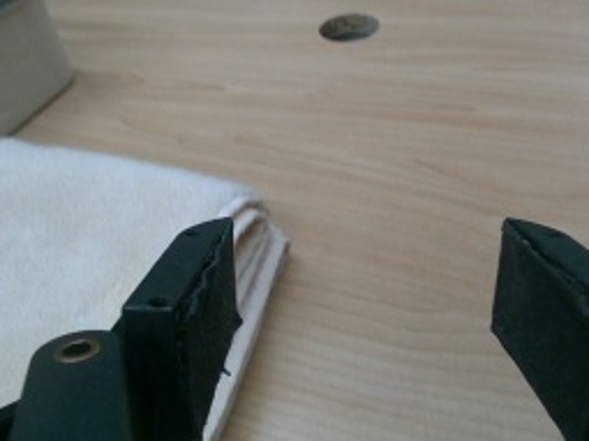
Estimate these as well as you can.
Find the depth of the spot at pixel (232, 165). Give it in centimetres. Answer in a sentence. Seen from the camera, the spot at pixel (232, 165) lies at a depth of 30.2 cm.
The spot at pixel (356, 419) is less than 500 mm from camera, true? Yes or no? Yes
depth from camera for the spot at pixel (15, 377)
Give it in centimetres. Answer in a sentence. The spot at pixel (15, 377) sits 17.1 cm from the camera.
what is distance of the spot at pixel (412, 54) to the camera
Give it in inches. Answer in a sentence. The spot at pixel (412, 54) is at a depth of 14.2 in.
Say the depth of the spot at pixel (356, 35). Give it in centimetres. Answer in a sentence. The spot at pixel (356, 35) appears at a camera distance of 39.3 cm.
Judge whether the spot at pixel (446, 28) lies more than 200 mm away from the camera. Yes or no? Yes
